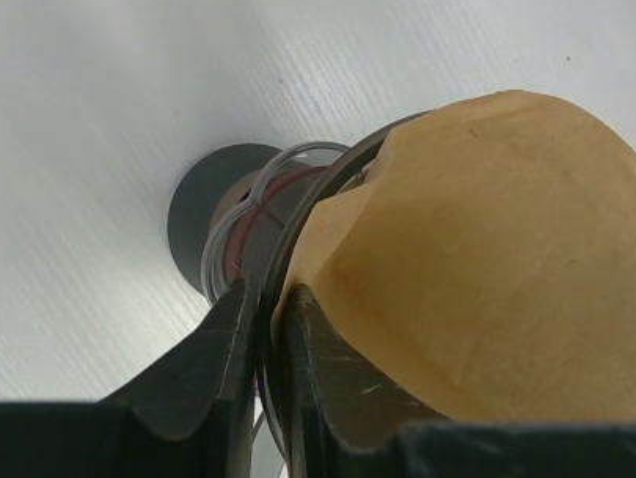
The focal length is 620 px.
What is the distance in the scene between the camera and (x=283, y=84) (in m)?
0.339

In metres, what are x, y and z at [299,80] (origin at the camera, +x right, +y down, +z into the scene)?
(-0.011, -0.088, 0.342)

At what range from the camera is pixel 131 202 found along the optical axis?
319 mm

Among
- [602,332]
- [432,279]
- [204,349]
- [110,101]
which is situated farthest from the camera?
[110,101]

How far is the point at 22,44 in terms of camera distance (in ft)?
0.953

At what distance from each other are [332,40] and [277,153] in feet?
0.239

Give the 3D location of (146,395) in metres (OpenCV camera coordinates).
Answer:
(-0.023, 0.021, 0.080)

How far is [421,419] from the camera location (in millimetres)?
81

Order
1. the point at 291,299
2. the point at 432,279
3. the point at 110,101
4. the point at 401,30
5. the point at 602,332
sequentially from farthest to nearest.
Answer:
the point at 401,30, the point at 110,101, the point at 432,279, the point at 602,332, the point at 291,299

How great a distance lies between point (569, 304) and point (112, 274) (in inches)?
9.18

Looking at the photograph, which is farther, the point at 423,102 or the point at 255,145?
the point at 423,102

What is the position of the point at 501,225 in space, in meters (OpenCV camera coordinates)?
(0.049, -0.004, 0.168)

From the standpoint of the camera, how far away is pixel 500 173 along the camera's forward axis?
0.508 ft

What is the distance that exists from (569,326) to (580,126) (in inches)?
2.17

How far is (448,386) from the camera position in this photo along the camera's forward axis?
17.9 centimetres

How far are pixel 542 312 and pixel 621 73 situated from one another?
1.018 feet

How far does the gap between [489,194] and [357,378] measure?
88 millimetres

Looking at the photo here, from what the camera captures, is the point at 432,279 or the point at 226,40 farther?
the point at 226,40

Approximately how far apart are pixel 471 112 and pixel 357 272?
0.227ft

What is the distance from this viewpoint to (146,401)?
0.252 feet

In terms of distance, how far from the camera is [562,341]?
0.167m

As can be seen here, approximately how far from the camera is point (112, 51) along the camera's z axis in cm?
30.5

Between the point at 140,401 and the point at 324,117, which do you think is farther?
the point at 324,117
